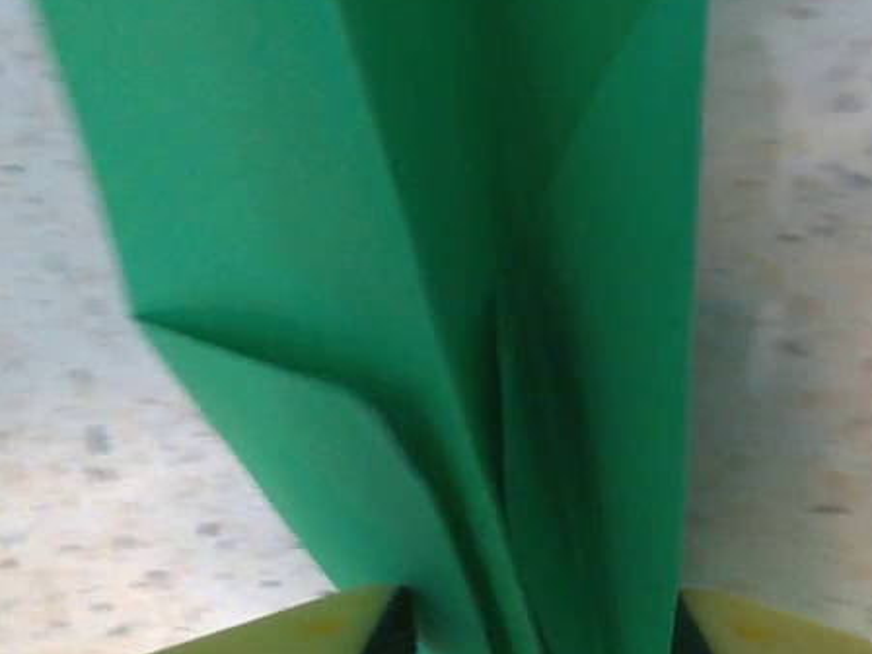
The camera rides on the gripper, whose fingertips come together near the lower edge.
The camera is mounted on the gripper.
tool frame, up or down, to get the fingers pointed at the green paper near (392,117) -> up
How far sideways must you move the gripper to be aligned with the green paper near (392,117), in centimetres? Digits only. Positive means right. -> -1.9
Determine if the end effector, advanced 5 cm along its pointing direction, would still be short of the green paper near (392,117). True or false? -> False
